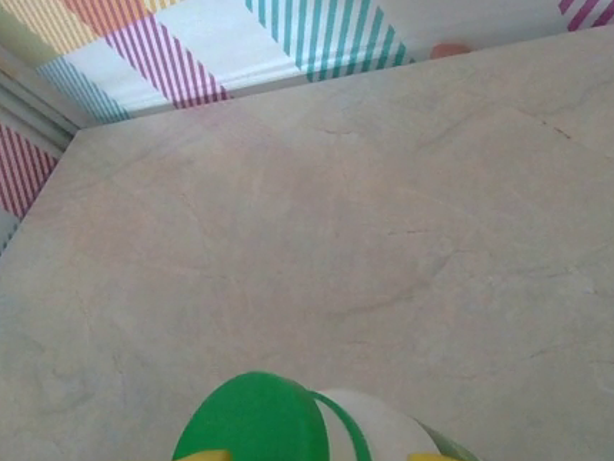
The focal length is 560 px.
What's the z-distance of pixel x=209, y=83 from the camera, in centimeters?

45.4

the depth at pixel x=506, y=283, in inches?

8.1

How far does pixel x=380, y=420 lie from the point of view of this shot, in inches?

4.2

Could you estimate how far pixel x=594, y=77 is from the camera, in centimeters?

23.1

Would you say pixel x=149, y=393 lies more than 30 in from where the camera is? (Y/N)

N

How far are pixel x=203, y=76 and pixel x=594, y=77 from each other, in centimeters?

29.9

